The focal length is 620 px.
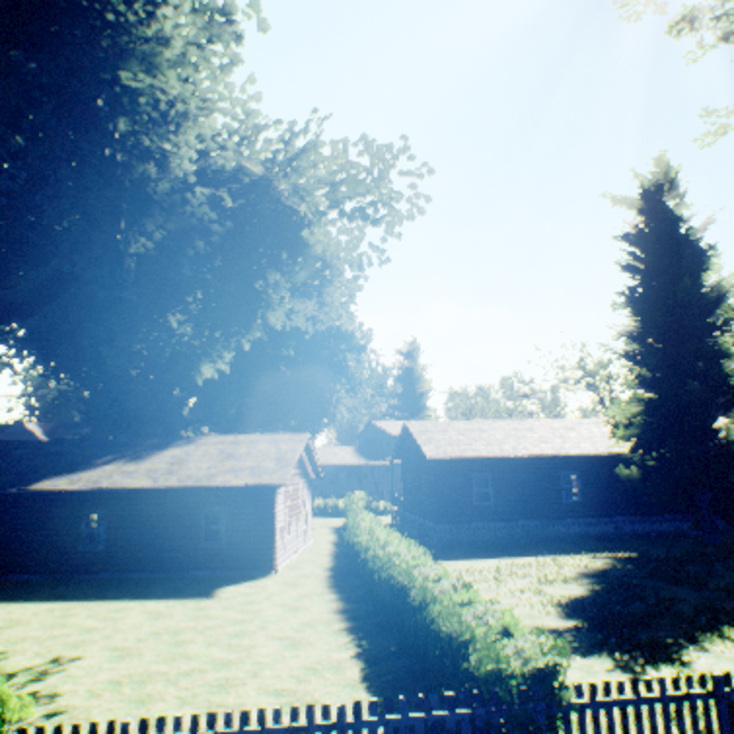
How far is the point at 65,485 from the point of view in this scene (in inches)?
1037

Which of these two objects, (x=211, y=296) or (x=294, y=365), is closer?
(x=211, y=296)

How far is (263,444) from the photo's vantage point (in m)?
30.5

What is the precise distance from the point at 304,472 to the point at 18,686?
68.3ft

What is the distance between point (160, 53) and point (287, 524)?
2082 cm

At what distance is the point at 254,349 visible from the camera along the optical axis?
129 ft

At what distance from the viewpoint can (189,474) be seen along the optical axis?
88.7ft

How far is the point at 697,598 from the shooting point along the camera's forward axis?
19661 millimetres

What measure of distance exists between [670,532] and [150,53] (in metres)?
35.8

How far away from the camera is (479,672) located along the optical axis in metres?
8.83

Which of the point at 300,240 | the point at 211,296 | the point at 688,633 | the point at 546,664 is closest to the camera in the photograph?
the point at 546,664

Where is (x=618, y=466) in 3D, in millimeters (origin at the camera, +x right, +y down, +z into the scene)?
(14062, 5329, 35238)

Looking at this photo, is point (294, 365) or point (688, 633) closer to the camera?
point (688, 633)

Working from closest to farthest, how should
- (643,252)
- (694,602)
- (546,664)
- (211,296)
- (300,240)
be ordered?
1. (546,664)
2. (694,602)
3. (300,240)
4. (211,296)
5. (643,252)

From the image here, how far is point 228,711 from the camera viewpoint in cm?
805

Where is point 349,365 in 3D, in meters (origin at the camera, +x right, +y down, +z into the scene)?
(-1.26, -0.41, 47.49)

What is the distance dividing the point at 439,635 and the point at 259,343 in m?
32.5

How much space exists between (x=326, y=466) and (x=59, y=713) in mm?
67753

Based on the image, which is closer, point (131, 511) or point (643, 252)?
point (131, 511)

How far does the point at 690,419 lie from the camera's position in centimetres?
3104

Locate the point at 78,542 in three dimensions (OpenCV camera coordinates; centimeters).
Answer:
(-1187, 704, 2705)

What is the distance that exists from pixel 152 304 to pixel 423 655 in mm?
15168

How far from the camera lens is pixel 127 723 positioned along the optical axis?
25.7 ft
